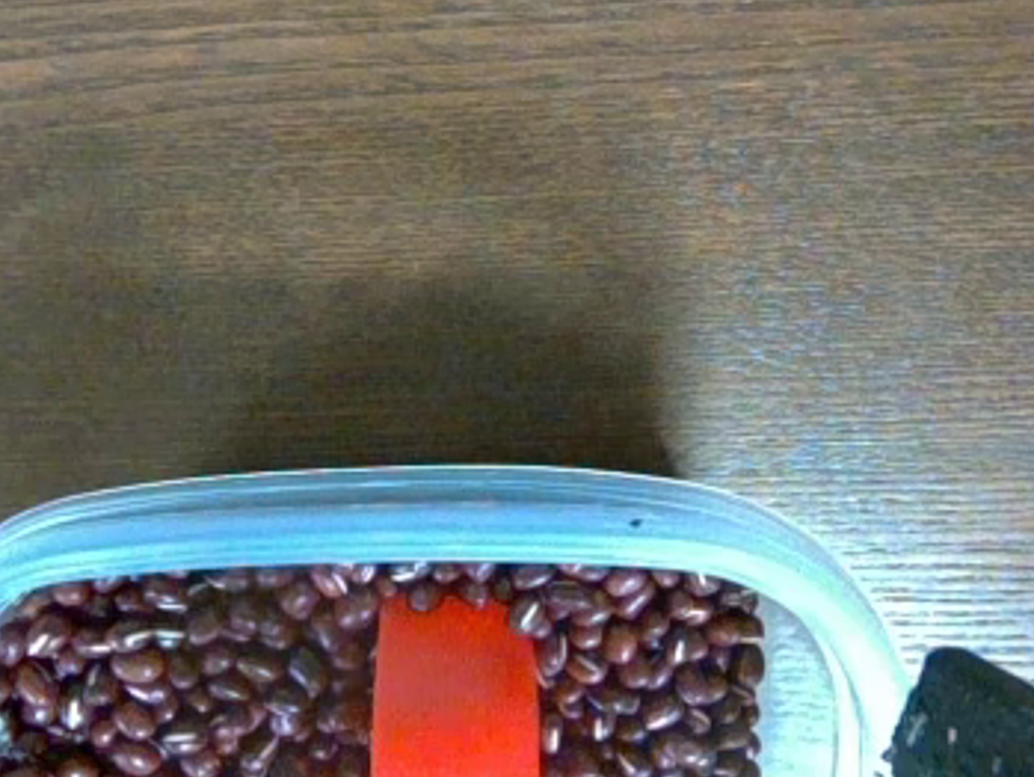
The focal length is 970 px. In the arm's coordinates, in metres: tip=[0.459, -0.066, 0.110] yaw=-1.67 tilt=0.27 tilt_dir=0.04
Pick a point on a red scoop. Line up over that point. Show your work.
Red scoop: pixel (457, 704)
Spot straight below the gripper: (465, 527)
Offset right in the picture ≈ -0.001 m
Offset up in the picture ≈ -0.038 m
Picture right, in the arm's axes = (cos(yaw), sin(yaw)) = (cos(-1.67), sin(-1.67)) = (-0.099, -0.995)
Picture up, in the arm's axes = (-sin(yaw), cos(yaw)) = (0.995, -0.099)
Move = offset right * picture right + offset up * picture up = -0.001 * (-0.099, -0.995) + (-0.038) * (0.995, -0.099) = (-0.038, 0.005) m
Target = tip + move = (0.459, -0.066) + (-0.038, 0.005) = (0.421, -0.061) m
Length of the move = sqrt((-0.038)^2 + 0.005^2) = 0.038 m
Lined up before the move (within 0.02 m)? 0.038 >= 0.02, so no
